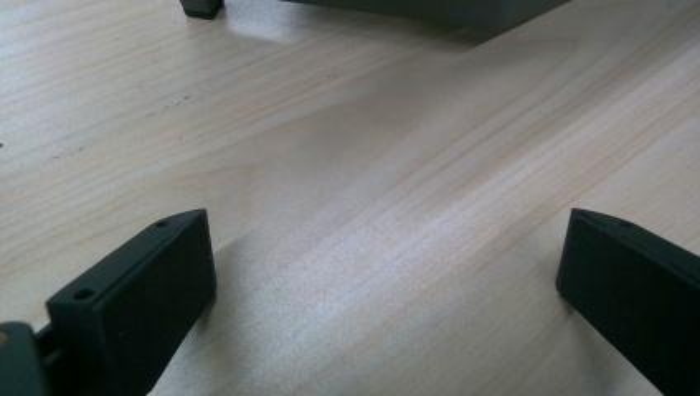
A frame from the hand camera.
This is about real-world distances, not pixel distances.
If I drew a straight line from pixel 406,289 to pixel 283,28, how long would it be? Around 92 mm.
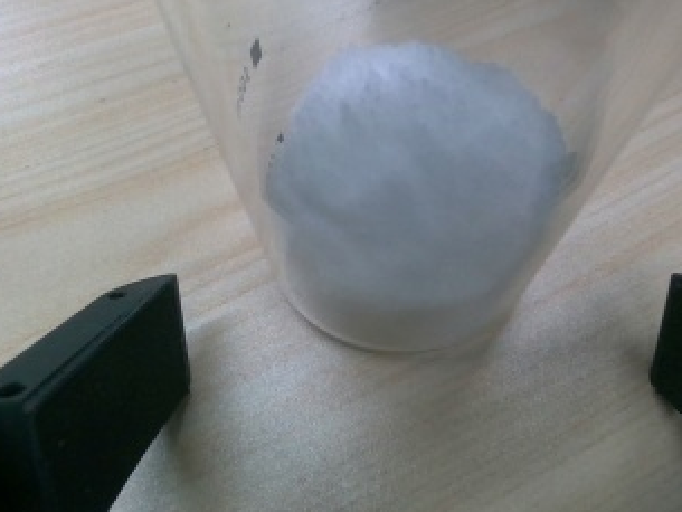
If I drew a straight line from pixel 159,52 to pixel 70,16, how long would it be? Around 48 mm.
